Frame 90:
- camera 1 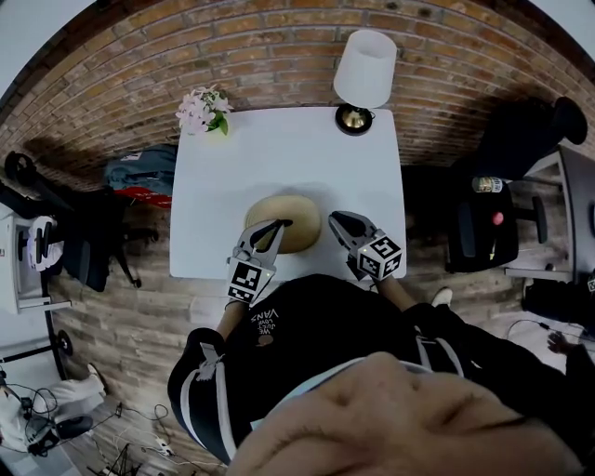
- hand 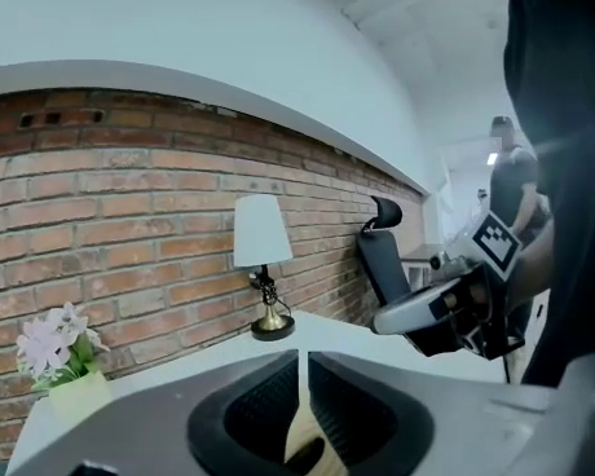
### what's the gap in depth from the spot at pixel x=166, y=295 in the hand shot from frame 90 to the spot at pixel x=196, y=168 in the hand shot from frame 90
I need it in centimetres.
~8.7 centimeters

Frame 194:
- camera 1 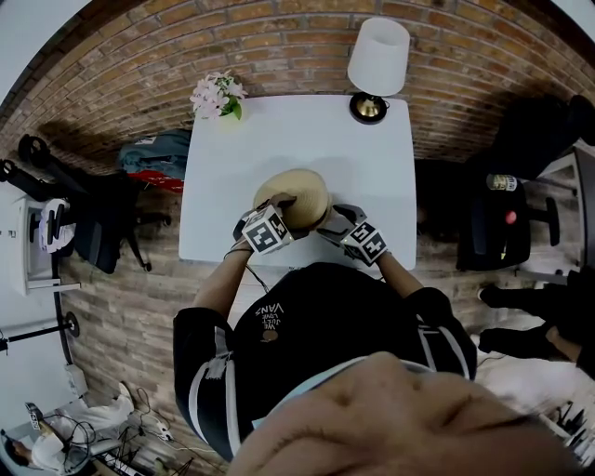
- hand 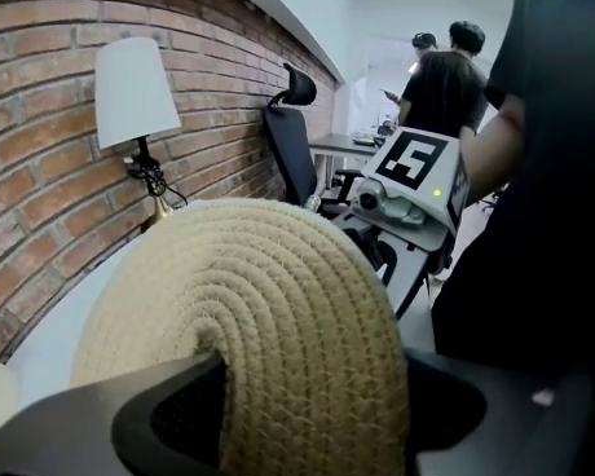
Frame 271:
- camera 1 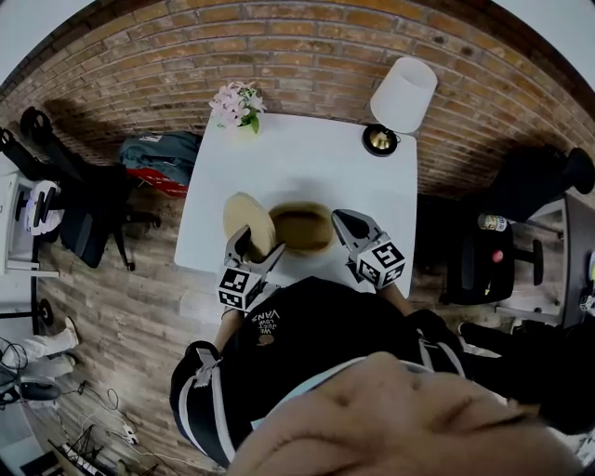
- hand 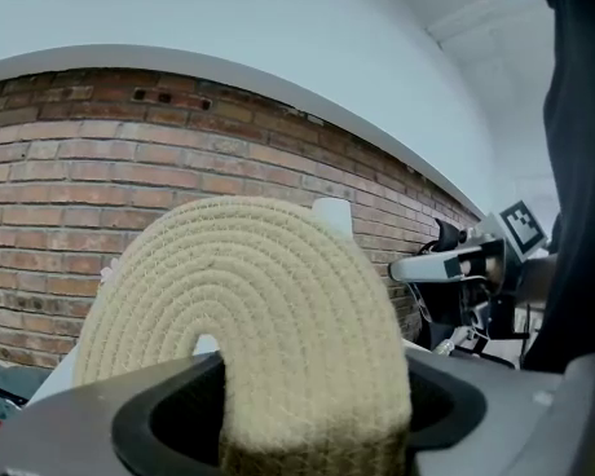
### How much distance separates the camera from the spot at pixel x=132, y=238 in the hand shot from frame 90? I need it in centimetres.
~38.3 centimeters

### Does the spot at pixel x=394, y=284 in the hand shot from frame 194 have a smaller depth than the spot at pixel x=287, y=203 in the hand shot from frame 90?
yep

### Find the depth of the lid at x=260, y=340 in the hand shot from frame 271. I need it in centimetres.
~8.4 centimeters

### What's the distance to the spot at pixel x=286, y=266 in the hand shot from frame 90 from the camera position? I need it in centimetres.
~70.2 centimeters

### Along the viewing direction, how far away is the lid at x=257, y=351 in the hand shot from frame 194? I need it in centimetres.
~6.8 centimeters

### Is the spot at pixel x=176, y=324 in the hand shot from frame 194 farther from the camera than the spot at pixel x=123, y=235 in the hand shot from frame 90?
nope

